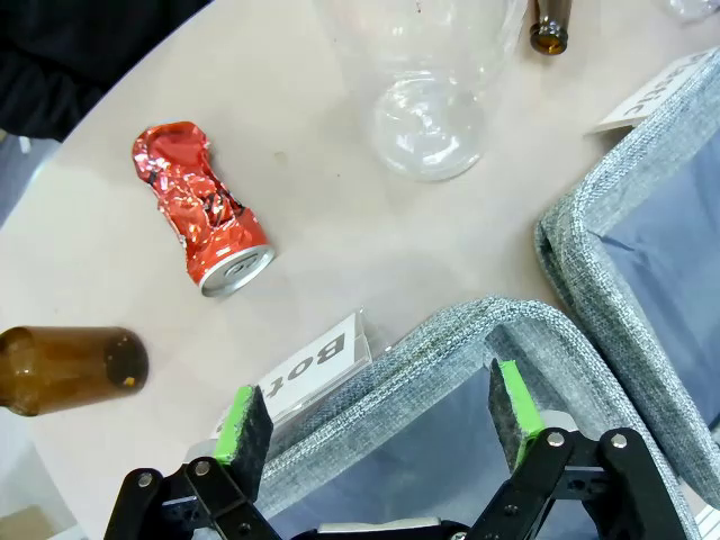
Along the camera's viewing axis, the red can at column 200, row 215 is 23 cm out.
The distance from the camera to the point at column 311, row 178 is 27 cm.
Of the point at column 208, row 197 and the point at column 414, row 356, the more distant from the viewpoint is the point at column 208, row 197.
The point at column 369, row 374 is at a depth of 18 cm.
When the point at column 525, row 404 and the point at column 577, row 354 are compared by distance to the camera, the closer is the point at column 525, row 404.
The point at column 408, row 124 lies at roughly 26 cm from the camera.
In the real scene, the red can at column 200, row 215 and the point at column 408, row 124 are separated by 15 cm, point to point.
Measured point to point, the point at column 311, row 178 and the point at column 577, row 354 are 20 cm apart.
